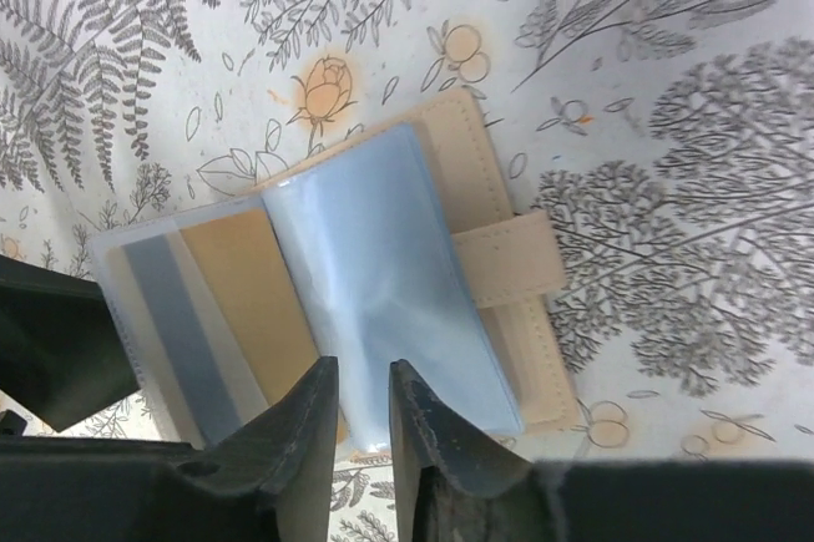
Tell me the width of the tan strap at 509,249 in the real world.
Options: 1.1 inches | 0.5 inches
1.1 inches
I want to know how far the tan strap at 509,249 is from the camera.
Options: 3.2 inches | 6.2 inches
6.2 inches
